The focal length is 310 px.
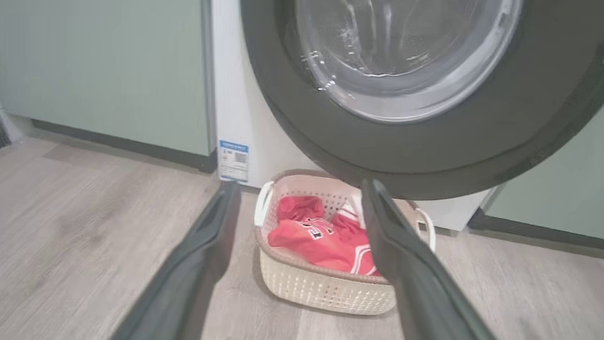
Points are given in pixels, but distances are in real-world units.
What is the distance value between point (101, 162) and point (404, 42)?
82.1cm

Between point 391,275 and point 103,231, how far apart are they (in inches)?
29.52

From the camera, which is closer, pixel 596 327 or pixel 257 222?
pixel 257 222

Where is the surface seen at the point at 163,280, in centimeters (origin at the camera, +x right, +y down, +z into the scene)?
(-3.2, 2.5, 7.0)

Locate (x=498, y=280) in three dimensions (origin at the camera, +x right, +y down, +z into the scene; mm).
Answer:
(454, 257, 683)

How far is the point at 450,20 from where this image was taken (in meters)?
0.503

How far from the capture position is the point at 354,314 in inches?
22.83

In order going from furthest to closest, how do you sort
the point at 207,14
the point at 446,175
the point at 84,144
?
the point at 84,144 > the point at 207,14 > the point at 446,175

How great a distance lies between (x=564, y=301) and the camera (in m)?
0.654

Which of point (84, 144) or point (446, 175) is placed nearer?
point (446, 175)

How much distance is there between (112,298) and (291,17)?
593 millimetres

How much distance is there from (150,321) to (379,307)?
0.552 m

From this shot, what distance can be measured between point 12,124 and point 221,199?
1087 mm

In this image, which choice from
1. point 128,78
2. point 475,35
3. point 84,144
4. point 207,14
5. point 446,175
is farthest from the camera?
point 84,144

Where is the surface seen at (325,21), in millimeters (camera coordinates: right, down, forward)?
(42, -268, 550)

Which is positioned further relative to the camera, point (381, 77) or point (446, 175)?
point (381, 77)

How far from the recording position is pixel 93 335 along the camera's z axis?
49.9 centimetres

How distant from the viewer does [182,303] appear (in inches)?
2.57

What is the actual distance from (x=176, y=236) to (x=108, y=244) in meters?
0.134

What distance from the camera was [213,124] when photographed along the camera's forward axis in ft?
2.341

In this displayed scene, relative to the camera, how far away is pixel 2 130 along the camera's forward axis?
0.829 meters

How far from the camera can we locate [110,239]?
2.147 ft

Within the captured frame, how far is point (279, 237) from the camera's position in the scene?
517 millimetres
